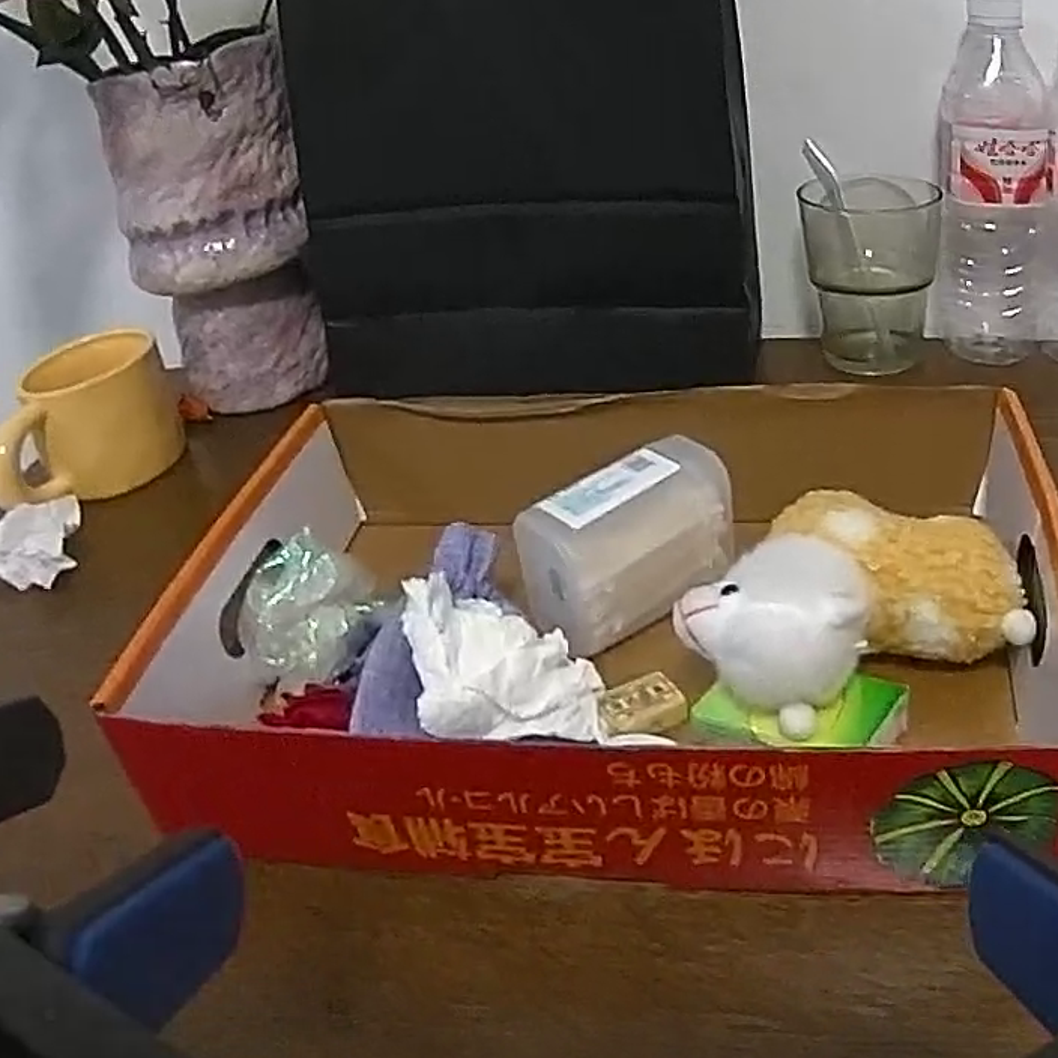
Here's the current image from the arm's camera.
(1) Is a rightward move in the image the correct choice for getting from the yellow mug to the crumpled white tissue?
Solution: Yes
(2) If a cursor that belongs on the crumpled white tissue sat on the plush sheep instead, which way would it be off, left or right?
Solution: Right
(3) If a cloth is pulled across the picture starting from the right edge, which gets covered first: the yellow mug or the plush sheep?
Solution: The plush sheep
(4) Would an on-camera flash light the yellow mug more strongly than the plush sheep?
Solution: No
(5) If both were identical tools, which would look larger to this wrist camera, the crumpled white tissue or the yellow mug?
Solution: The crumpled white tissue
